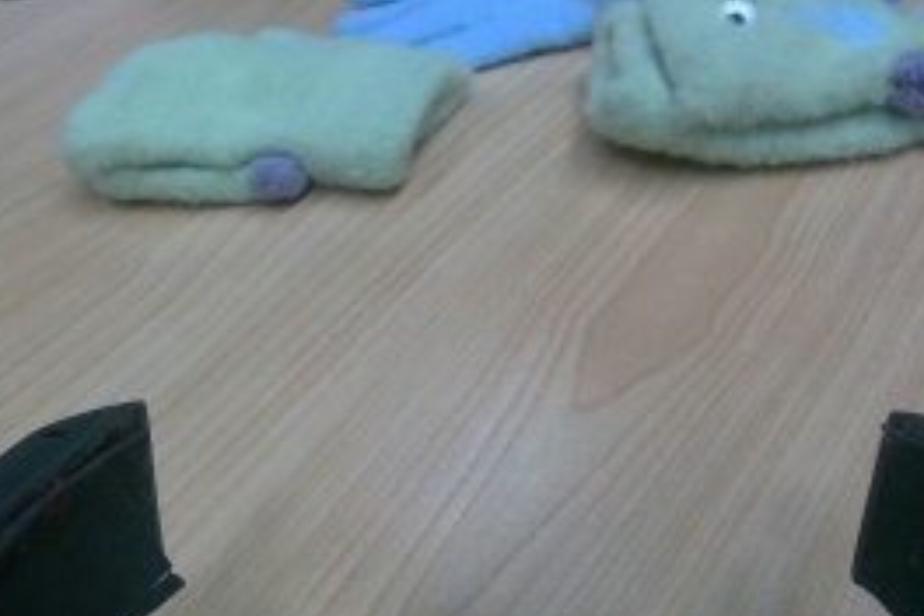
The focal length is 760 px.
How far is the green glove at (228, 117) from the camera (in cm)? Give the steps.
True size ≈ 11.3 cm
Opposite edges: (68, 117), (449, 117)
Size in pixels = 449 - 68 = 381 px
Distance = focal length * true size / size in pixels = 760 * 11.3 / 381 = 22.5 cm
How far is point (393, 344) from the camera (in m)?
0.172
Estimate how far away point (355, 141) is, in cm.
20.6
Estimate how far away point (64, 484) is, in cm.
7.5
